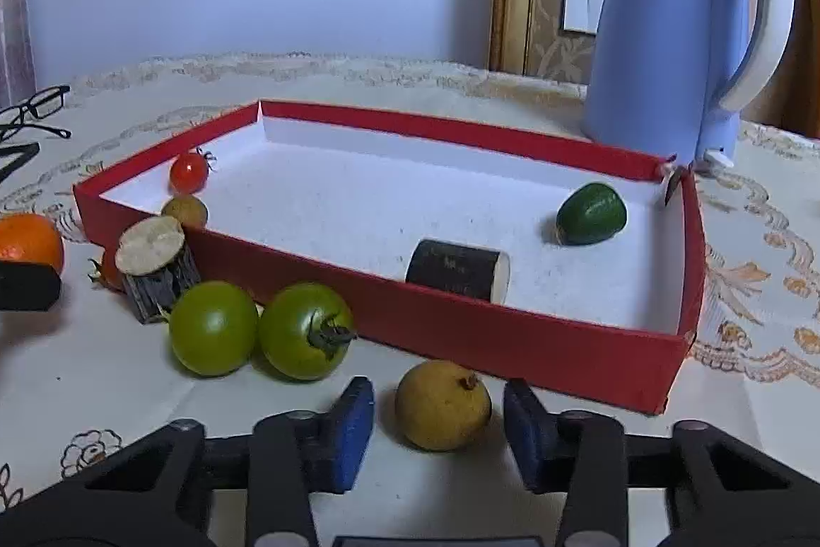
The small yellow-brown round fruit: how wide, in centimeters? -> 2.9 centimeters
How far from the camera would you say the small yellow-brown round fruit is, in centimeters? -> 14.6 centimeters
What's the spatial distance between the tabletop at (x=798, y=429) and the red shallow box at (x=515, y=330), in centimeters? -> 12.2 centimeters
